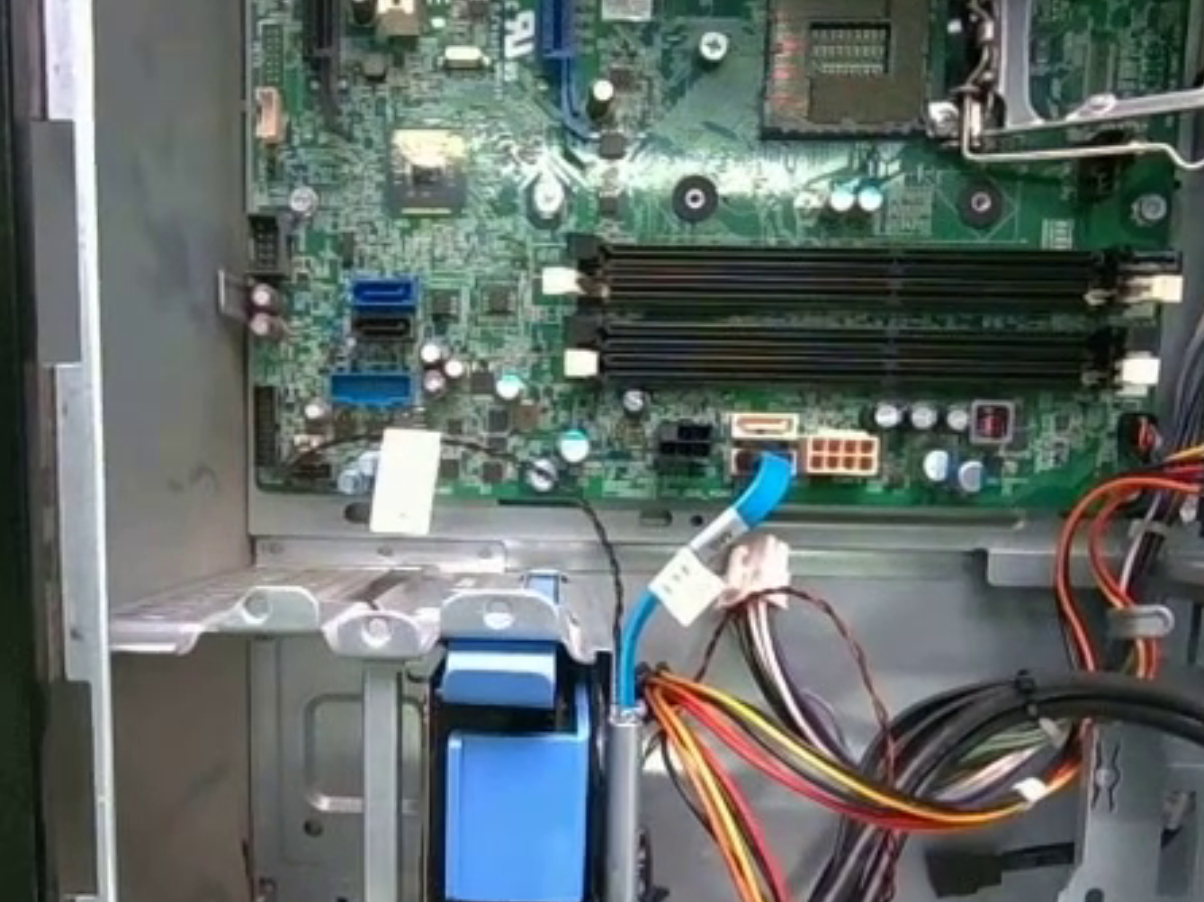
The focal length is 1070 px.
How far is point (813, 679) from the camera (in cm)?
30.7
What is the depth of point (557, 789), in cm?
16.0
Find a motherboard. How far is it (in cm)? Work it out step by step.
Pixel: (633, 220)
Edge pixels: (252, 229), (1170, 229)
Span in the image = 1170 - 252 = 918 px
Real span ≈ 24.1 cm
Depth = focal length · real span / span in the image = 1070 · 24.1 / 918 = 28.1 cm
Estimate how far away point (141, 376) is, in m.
0.23
